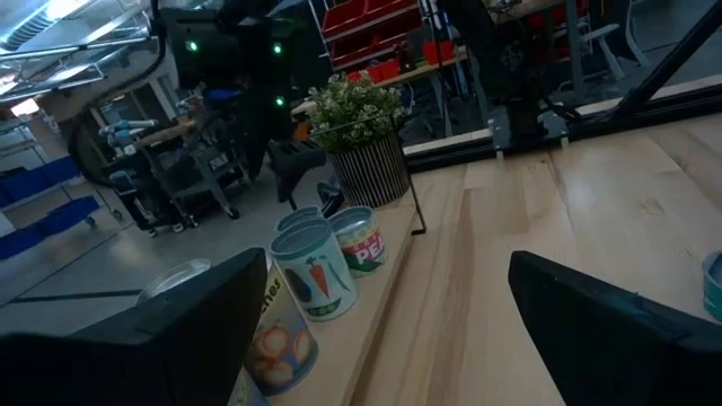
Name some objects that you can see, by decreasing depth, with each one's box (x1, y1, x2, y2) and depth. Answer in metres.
blue plastic bin: [41, 156, 80, 185], 3.993 m
blue plastic bin: [37, 196, 99, 236], 3.946 m
blue plastic bin: [0, 167, 52, 202], 3.669 m
wooden board: [134, 121, 195, 147], 3.446 m
red plastic bin: [378, 59, 399, 80], 3.180 m
potted plant: [309, 71, 410, 208], 0.611 m
wooden board: [352, 115, 722, 406], 0.416 m
peas can: [329, 206, 388, 277], 0.395 m
peas can: [271, 219, 358, 321], 0.327 m
wooden board: [268, 208, 415, 406], 0.326 m
peas can: [245, 250, 318, 396], 0.281 m

